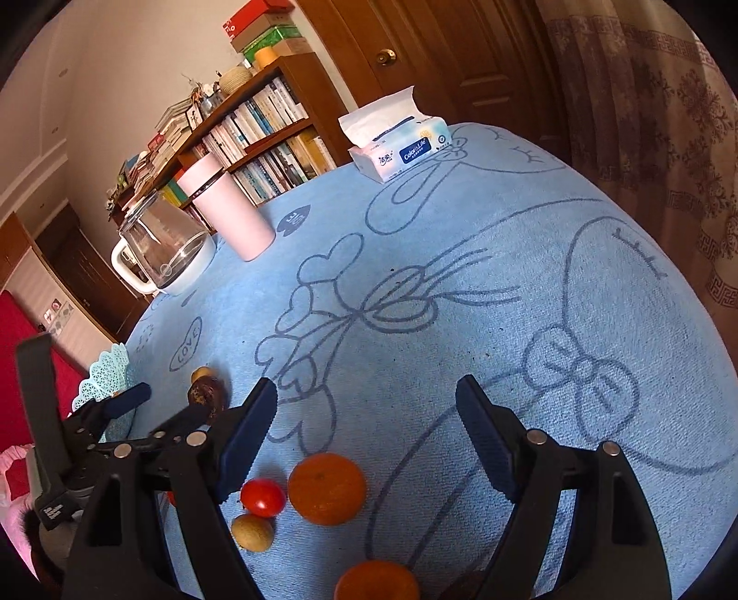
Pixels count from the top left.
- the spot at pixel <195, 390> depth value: 20 cm
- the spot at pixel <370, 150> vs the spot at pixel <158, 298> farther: the spot at pixel <158, 298>
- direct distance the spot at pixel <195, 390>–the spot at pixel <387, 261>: 20 cm
